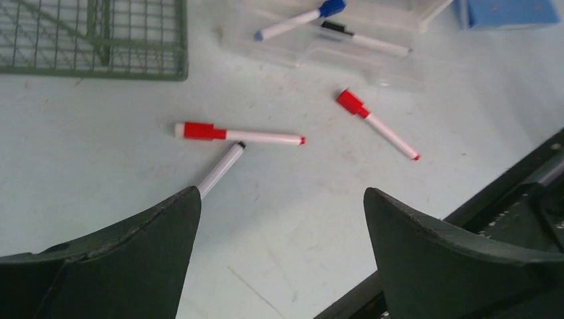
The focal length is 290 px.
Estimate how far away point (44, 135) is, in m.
0.21
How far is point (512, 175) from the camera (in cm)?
34.4
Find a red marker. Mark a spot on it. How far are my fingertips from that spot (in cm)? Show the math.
Where the fingertips would meet: pixel (280, 194), depth ~ 14.9 cm
Red marker: pixel (347, 100), depth ~ 28.2 cm
Ahead = object depth - fingertip depth = 28.2 - 14.9 = 13.3 cm
Right of the fingertips ~ 6.5 cm
Down from the fingertips ~ -7.7 cm
Total distance = sqrt(ahead**2 + right**2 + down**2) = sqrt(13.3**2 + 6.5**2 + (-7.7)**2) = 16.7 cm
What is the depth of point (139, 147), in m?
0.23
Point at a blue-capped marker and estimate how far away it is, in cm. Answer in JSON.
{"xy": [306, 16], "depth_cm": 28.5}
